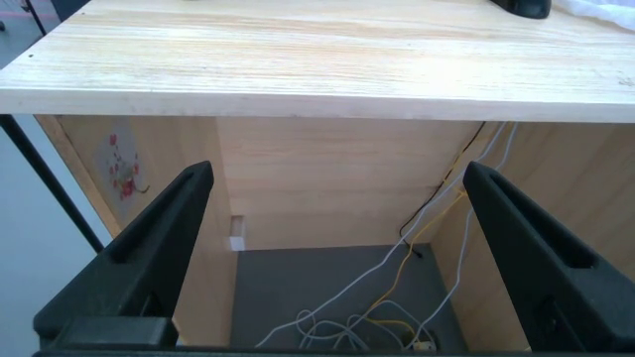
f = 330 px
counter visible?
Yes
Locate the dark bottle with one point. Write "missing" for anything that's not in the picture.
missing
